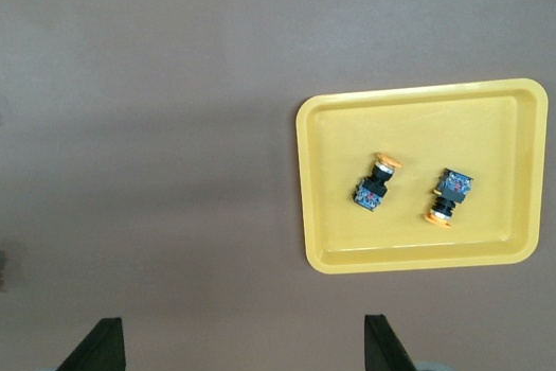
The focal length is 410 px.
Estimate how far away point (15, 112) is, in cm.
61.0
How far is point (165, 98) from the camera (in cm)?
59.2
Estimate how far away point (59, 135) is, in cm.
61.4
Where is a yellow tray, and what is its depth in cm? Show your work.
Position in the image: (482, 130)
Edge pixels: (301, 187), (542, 168)
Apparent size = √((542 − 301)² + (187 − 168)²) = 242 px
Actual size ≈ 33.5 cm
Depth = focal length × actual size ÷ apparent size = 410 × 33.5 ÷ 242 = 56.8 cm
